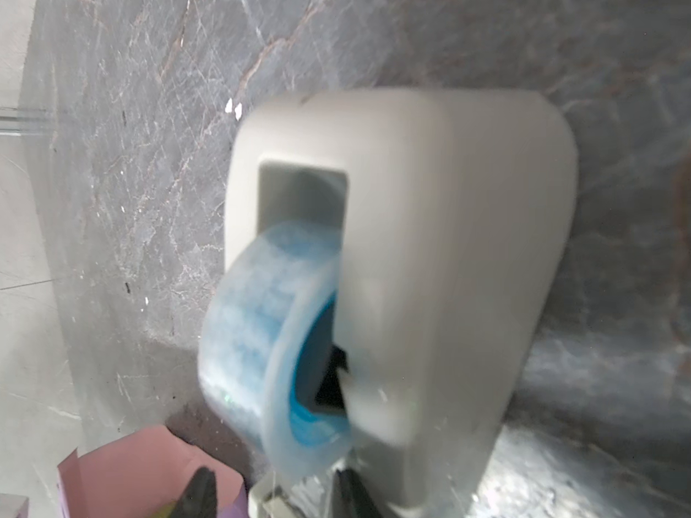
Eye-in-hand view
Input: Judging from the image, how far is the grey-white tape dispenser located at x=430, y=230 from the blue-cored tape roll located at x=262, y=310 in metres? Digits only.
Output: 0.029
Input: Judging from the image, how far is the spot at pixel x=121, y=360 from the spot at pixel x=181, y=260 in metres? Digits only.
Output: 0.201
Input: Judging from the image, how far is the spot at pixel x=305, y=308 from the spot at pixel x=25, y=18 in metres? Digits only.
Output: 0.576
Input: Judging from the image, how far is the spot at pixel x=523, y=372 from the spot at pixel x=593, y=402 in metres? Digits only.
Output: 0.013
